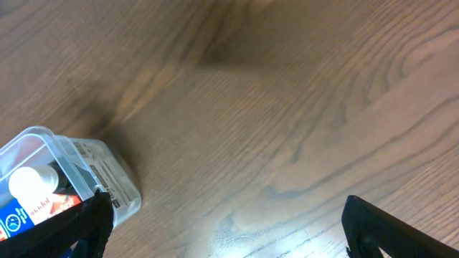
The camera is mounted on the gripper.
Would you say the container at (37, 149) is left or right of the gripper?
Confirmed: left.
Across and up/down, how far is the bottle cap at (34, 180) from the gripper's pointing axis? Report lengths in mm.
Move 167 mm left and 52 mm down.
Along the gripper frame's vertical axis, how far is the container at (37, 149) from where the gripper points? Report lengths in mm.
Move the gripper 43 mm down.
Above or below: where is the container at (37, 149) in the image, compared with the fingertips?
In the image, the container at (37, 149) is above the fingertips.
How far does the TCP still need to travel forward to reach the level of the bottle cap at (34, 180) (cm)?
The bottle cap at (34, 180): 8.9 cm.
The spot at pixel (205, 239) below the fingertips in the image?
Yes.
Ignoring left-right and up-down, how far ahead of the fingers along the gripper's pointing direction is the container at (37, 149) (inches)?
Around 5.0 in forward.
